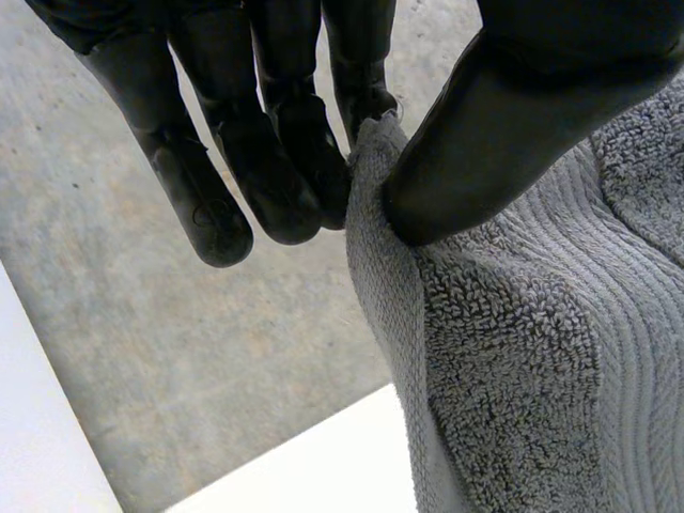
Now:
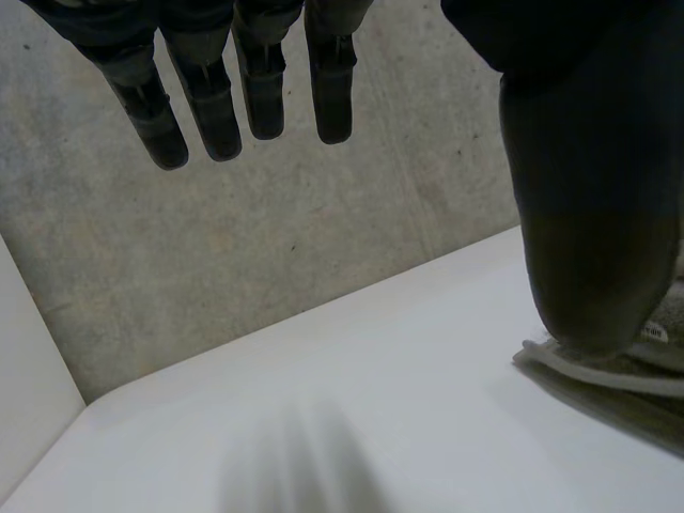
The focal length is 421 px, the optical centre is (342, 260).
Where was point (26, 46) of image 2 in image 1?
[74, 185]
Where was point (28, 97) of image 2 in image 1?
[76, 230]
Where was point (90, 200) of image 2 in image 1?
[134, 320]
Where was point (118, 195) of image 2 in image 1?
[160, 312]
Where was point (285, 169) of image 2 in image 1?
[317, 270]
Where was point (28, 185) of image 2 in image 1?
[75, 312]
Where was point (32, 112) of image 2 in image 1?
[79, 243]
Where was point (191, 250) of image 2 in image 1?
[233, 358]
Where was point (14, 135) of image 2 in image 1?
[62, 266]
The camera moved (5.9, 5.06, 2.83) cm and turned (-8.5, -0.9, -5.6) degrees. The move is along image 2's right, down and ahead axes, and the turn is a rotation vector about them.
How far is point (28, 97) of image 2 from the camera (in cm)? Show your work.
In image 1: (76, 230)
Lens distortion: small
With the camera's turn undone = (76, 230) rotated by (8.5, 0.9, 5.6) degrees = (86, 141)
Parallax in x = 86 - 28 = 58 px
Pixels from centre = 86 - 342 = -256 px
Depth = (focal length · move right - pixels from centre · move ahead) / parallax = (421 · 5.9 - (-256) · 2.83) / 58 = (2483.9 - (-724.48)) / 58 = 3208.38 / 58 = 55.3 cm
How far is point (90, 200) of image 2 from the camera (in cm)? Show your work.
In image 1: (134, 320)
Lens distortion: small
With the camera's turn undone = (134, 320) rotated by (8.5, 0.9, 5.6) degrees = (142, 237)
Parallax in x = 142 - 90 = 52 px
Pixels from centre = 142 - 342 = -200 px
Depth = (focal length · move right - pixels from centre · move ahead) / parallax = (421 · 5.9 - (-200) · 2.83) / 52 = (2483.9 - (-566)) / 52 = 3049.9 / 52 = 58.7 cm
